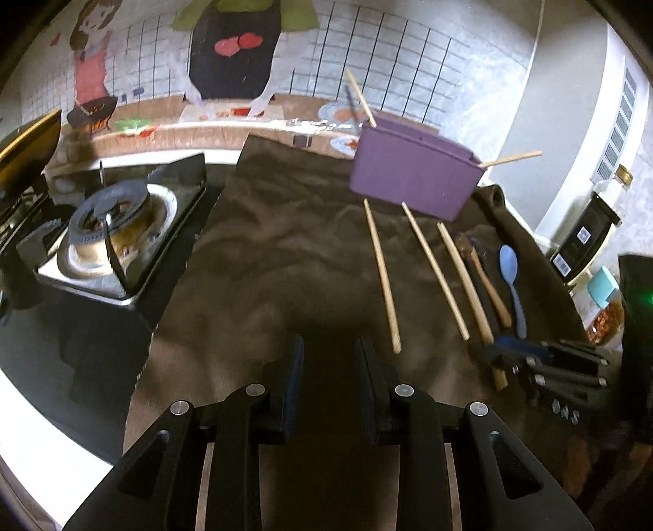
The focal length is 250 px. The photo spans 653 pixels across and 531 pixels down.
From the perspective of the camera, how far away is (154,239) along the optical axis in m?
0.21

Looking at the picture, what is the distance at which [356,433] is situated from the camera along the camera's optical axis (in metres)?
0.14

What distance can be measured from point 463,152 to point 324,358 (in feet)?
1.23

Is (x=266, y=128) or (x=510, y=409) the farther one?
(x=266, y=128)

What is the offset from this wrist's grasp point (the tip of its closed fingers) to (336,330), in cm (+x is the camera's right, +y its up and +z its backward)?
(0.8, -0.7, -6.1)

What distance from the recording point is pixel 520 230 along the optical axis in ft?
1.02

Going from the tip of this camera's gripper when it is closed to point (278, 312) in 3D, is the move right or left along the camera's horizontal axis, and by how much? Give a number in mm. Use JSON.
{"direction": "left", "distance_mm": 38}

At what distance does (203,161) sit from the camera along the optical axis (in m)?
0.27

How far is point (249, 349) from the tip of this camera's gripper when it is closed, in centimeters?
6.7

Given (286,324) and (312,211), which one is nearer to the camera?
(286,324)

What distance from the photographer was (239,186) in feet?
0.91

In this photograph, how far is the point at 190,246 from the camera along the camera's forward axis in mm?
223

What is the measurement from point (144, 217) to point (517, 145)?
612 millimetres

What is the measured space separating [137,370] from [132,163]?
1.427 ft

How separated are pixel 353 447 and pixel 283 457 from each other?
4.5 centimetres

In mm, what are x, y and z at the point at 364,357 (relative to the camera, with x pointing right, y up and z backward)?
(15, -34, -100)

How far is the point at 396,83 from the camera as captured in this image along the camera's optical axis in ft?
1.07

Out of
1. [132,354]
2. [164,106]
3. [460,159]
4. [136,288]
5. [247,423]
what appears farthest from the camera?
[164,106]

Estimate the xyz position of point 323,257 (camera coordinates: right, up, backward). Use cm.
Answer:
(-0.4, 1.8, -24.3)

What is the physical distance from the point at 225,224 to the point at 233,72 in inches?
12.26

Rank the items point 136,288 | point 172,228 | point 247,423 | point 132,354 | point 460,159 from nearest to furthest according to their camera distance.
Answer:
point 247,423 < point 132,354 < point 136,288 < point 172,228 < point 460,159

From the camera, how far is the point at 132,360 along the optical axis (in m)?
0.14

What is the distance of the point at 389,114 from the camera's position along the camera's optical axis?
36.9cm

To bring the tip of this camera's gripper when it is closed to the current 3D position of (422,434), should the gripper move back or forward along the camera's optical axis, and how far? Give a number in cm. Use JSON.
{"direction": "back", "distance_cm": 7.6}

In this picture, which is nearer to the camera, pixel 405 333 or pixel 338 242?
pixel 405 333

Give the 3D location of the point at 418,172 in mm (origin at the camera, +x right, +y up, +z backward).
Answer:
(122, 140, -303)

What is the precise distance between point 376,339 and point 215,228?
0.610 ft
